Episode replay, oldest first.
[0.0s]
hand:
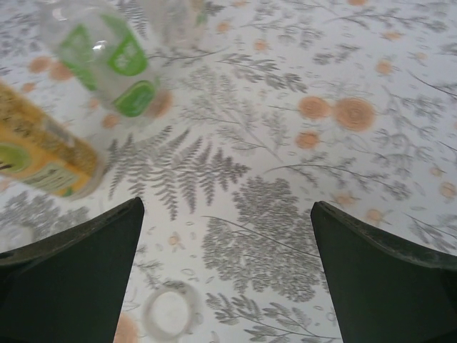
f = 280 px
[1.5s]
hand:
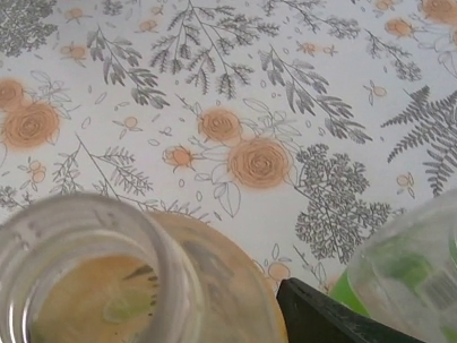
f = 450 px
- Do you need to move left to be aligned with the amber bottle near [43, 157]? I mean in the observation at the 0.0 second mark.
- Yes
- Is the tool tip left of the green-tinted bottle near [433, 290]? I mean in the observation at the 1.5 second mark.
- Yes
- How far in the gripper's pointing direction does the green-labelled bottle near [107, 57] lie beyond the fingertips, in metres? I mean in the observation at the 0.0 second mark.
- The remaining forward travel before the fingers are even with the green-labelled bottle near [107, 57] is 0.134 meters.
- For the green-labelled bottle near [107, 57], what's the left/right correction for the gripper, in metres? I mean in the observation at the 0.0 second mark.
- With respect to the gripper tips, the lateral displacement of the green-labelled bottle near [107, 57] is 0.098 meters left.
